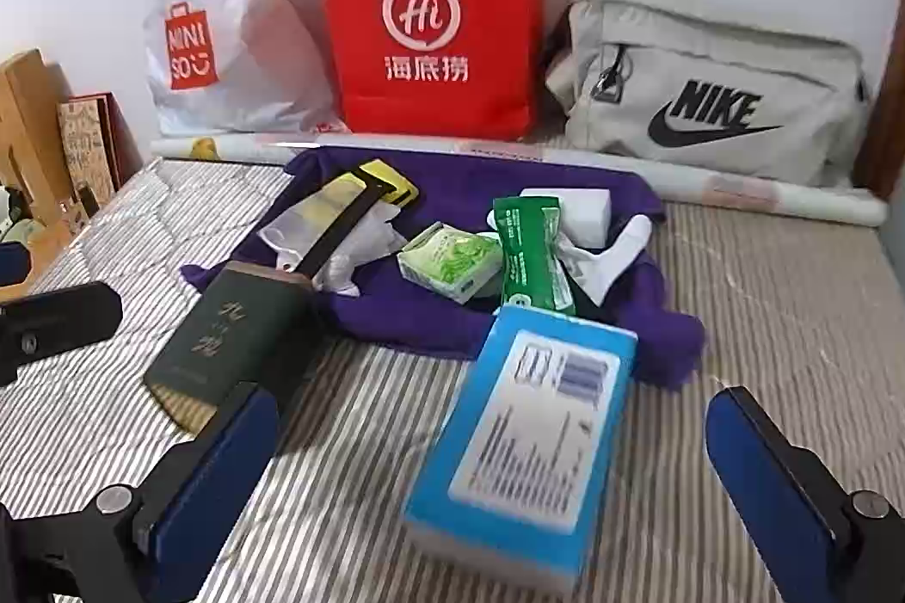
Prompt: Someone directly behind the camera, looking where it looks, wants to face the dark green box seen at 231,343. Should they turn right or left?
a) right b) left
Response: b

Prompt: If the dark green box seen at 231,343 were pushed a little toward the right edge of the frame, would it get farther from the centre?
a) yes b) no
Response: b

